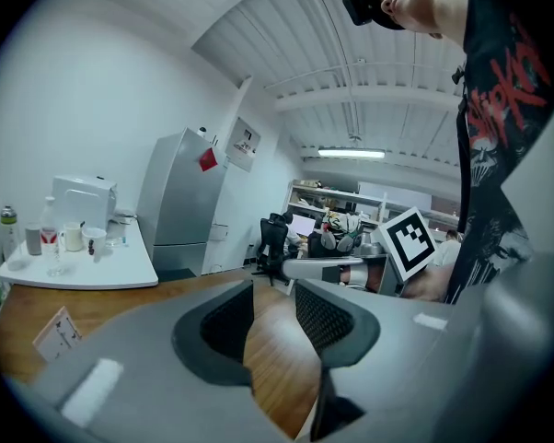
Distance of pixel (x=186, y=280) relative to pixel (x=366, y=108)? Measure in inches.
112
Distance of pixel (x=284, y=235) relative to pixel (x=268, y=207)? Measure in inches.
32
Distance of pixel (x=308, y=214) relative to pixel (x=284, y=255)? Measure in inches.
61
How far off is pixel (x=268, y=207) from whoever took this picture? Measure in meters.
2.62
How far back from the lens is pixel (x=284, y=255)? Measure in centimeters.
214
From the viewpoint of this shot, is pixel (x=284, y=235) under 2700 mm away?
Yep
